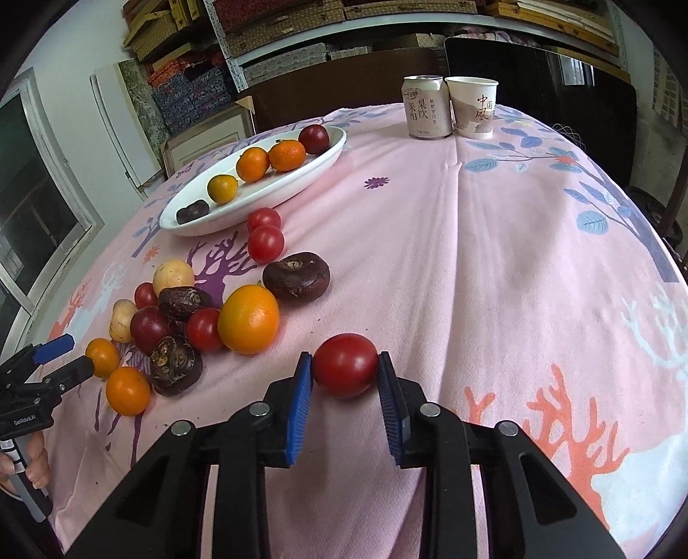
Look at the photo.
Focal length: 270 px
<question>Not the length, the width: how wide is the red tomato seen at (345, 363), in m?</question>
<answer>about 0.027 m</answer>
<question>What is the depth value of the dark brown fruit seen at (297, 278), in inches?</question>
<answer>about 6.0 in</answer>
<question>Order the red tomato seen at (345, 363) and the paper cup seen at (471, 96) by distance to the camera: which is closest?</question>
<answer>the red tomato</answer>
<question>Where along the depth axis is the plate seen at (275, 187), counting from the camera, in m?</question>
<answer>about 0.203 m</answer>
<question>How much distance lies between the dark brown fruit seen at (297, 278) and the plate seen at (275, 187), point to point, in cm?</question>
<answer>about 10.0 cm</answer>
